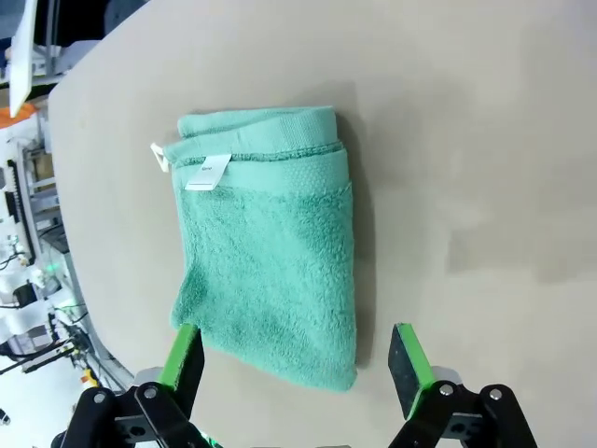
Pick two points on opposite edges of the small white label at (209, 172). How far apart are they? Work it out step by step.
Physical size ≈ 3.1 cm
Edge pixels: (196, 190), (223, 155)
Size in pixels = √((223 − 196)² + (190 − 155)²) = 44 px
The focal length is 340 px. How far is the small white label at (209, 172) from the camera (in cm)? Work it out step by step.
Depth = focal length × physical size / size in pixels = 340 × 3.1 / 44 = 24.0 cm
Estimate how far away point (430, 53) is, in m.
0.148
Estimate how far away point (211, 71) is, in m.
0.240
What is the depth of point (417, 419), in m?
0.075
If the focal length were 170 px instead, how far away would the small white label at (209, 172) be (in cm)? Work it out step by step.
Depth = focal length × physical size / size in pixels = 170 × 3.1 / 44 = 12.0 cm
